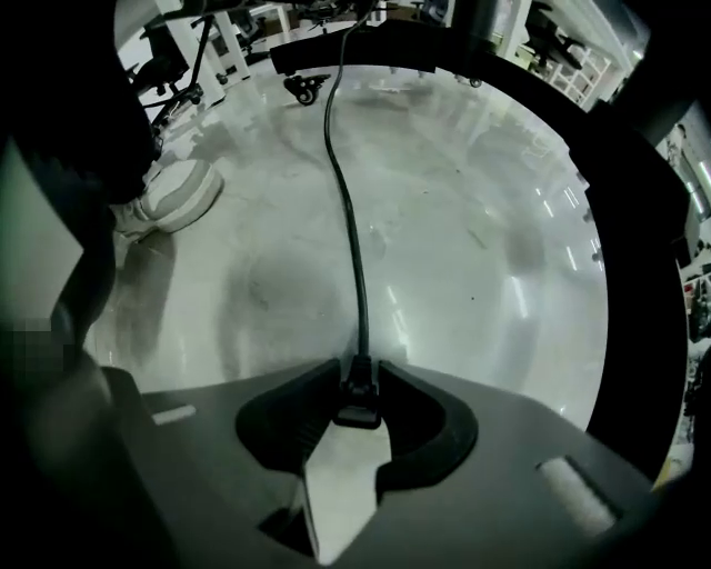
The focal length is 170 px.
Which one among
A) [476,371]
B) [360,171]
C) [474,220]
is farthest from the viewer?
[360,171]

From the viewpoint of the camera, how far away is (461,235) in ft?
0.383

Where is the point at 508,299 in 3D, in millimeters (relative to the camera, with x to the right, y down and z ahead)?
(114, 14, 103)

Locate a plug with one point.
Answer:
(359, 395)

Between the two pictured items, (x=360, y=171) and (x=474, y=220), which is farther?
(x=360, y=171)

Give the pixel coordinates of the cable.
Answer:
[344, 188]

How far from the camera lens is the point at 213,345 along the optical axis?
0.107 m

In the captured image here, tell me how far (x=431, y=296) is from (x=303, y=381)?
0.092 m

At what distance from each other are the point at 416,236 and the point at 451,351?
8.6 centimetres

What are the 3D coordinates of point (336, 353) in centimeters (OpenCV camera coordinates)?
(-1.5, 4.8, 10.6)

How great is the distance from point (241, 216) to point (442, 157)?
0.688 ft

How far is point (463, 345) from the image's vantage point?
0.326 ft

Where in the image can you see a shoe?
[167,196]

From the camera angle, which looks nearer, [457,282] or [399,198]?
[457,282]

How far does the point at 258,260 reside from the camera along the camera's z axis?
12.3cm

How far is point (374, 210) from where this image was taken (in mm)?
127

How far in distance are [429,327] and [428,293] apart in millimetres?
22

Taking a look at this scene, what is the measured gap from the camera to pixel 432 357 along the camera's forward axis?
101mm

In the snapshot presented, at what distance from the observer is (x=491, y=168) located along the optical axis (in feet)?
0.439

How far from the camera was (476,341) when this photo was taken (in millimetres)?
99
